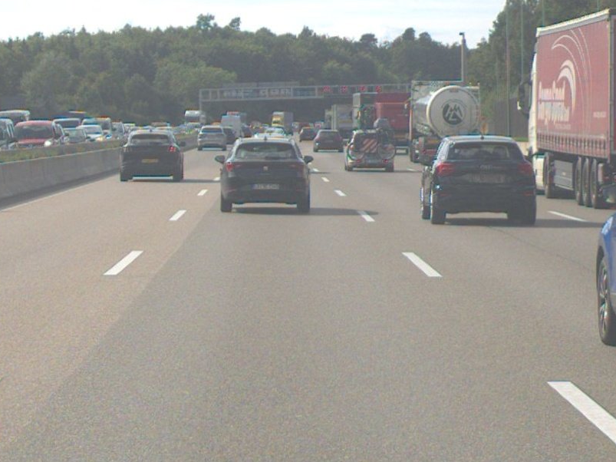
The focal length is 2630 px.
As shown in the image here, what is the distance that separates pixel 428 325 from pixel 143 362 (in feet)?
13.4

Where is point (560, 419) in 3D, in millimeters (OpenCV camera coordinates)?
(1366, 1012, 14263)

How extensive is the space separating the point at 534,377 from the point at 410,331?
11.8 feet

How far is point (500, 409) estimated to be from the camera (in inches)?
582

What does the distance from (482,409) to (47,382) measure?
2838 millimetres

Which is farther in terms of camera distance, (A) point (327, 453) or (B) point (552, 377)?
(B) point (552, 377)

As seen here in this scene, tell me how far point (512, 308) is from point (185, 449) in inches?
421

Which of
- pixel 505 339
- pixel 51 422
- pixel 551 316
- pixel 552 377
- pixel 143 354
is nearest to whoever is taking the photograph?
pixel 51 422

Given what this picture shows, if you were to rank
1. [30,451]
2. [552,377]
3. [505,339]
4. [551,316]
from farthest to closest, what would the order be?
[551,316], [505,339], [552,377], [30,451]

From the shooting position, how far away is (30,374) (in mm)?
16680

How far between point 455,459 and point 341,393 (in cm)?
295

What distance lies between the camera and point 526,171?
141ft

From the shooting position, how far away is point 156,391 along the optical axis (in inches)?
612

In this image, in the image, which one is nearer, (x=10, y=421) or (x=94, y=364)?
(x=10, y=421)

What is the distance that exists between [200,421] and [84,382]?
218 centimetres

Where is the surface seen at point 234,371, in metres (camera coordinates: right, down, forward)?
(-0.47, 0.90, 16.94)

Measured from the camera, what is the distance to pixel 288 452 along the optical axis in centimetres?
1268

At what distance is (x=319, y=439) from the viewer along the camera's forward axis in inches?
524

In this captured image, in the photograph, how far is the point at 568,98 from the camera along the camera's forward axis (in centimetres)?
6349

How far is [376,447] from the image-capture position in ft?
42.3

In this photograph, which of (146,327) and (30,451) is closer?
(30,451)

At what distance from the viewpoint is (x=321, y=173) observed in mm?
48971

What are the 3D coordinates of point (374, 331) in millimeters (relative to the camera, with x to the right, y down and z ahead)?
(512, 766, 20104)
